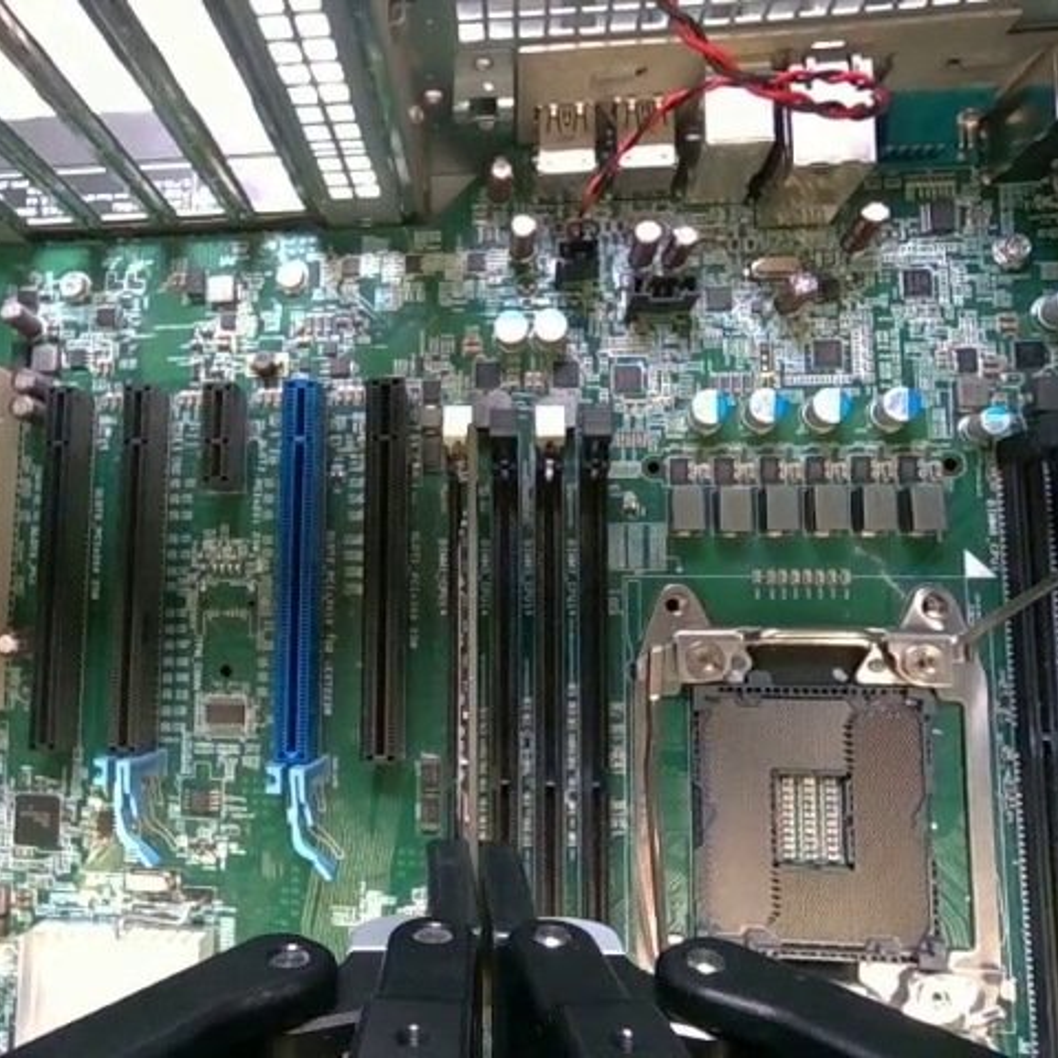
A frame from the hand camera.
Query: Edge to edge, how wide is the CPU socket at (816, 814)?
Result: 5.0 cm
